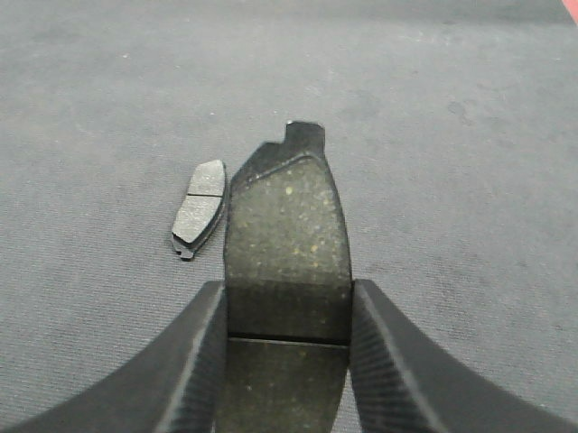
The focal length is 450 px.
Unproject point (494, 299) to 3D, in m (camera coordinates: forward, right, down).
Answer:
(0.341, 0.156, 0.074)

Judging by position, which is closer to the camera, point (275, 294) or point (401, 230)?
point (275, 294)

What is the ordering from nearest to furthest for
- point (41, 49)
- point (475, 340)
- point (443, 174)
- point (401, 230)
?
point (475, 340) → point (401, 230) → point (443, 174) → point (41, 49)

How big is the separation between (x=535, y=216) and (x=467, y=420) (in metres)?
0.385

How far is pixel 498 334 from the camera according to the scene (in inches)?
12.68

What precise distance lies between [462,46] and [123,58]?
1.470 ft

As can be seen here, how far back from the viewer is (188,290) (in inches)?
13.81

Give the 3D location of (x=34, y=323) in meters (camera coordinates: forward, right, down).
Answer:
(0.336, -0.189, 0.091)

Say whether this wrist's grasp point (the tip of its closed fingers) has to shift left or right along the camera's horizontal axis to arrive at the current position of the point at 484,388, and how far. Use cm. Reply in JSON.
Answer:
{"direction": "right", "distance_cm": 3.1}

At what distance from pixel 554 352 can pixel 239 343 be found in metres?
0.285

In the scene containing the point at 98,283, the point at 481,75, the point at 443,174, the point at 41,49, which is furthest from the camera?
the point at 41,49

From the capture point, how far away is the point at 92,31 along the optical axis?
0.642 meters

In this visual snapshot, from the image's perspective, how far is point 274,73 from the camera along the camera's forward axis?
0.561m

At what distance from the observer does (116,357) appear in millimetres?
316

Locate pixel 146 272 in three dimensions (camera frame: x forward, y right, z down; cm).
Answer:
(36.2, -11.4, 5.7)

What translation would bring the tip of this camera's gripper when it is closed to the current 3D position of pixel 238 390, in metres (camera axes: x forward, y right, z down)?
(0.001, -0.013, 0.021)

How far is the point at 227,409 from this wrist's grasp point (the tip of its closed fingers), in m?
0.032

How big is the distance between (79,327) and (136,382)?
0.979ft

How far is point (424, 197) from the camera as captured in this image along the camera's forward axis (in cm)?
41.2

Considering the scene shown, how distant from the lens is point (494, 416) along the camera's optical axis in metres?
0.062

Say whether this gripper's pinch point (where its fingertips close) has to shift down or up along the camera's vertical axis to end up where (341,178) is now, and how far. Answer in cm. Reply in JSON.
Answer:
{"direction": "up", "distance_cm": 5.3}

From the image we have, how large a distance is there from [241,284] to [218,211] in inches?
11.04

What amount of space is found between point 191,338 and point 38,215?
0.380 metres

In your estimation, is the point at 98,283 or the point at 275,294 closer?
the point at 275,294

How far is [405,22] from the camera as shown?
64.8cm

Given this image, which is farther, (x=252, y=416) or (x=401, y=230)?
(x=401, y=230)

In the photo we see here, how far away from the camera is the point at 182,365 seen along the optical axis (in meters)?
0.078
